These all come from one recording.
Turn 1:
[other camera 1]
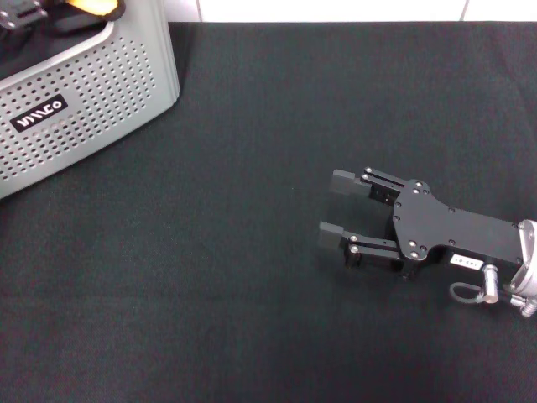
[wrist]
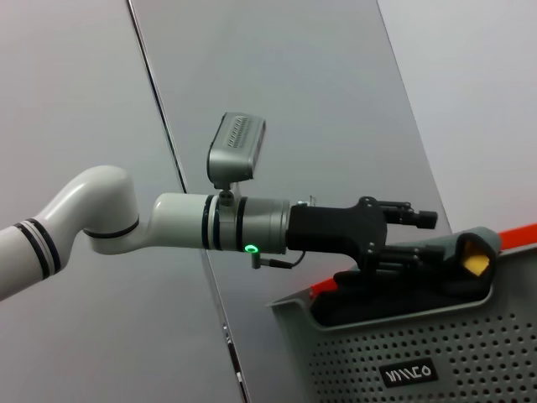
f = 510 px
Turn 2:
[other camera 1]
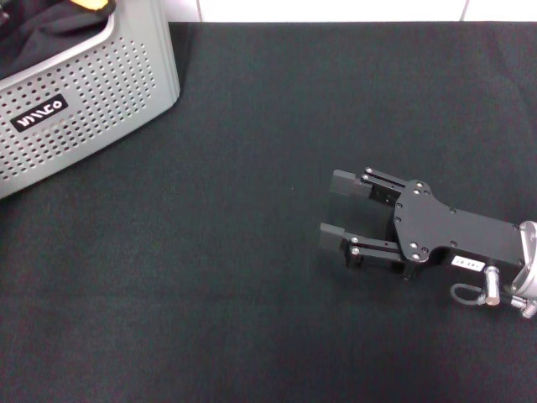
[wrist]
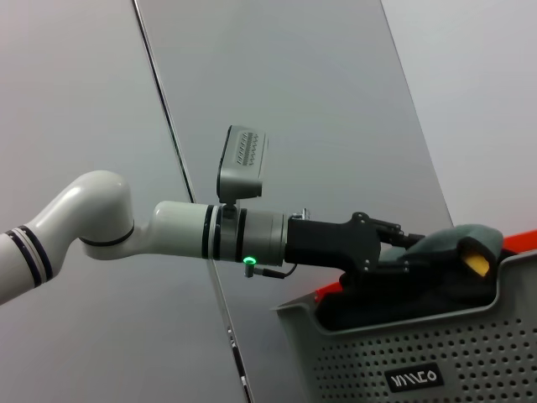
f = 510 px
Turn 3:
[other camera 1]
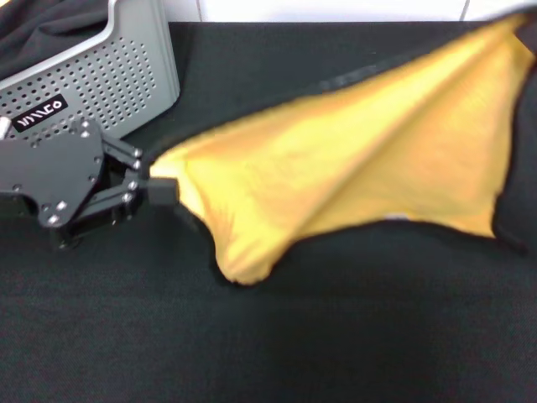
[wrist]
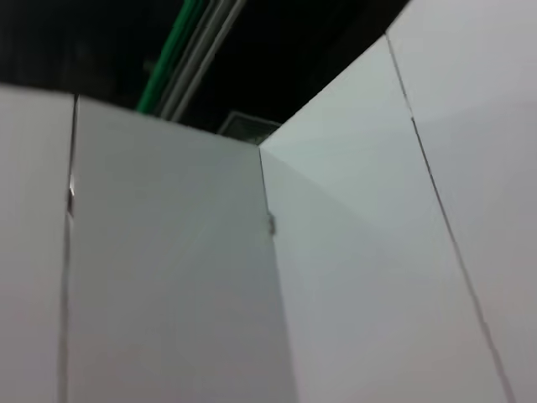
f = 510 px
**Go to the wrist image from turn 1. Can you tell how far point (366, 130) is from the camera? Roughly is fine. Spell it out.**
Eight hundred thirty-six millimetres.

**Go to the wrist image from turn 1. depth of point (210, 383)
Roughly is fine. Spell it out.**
Seven hundred thirty-six millimetres.

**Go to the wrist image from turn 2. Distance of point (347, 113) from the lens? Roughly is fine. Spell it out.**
Eight hundred twenty-eight millimetres.

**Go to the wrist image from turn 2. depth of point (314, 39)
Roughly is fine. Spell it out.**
Eight hundred twenty-three millimetres.

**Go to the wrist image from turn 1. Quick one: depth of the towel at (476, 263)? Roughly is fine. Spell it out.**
Four hundred forty-six millimetres.

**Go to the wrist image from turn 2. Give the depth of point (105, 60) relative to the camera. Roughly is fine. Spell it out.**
Seven hundred sixty-eight millimetres.

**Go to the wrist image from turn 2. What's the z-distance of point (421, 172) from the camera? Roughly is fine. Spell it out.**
Eight hundred fifty-eight millimetres.

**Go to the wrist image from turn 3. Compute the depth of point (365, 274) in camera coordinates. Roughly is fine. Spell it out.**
Eight hundred forty-one millimetres.

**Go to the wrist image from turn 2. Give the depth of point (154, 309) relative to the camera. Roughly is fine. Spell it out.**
Seven hundred twenty-seven millimetres.

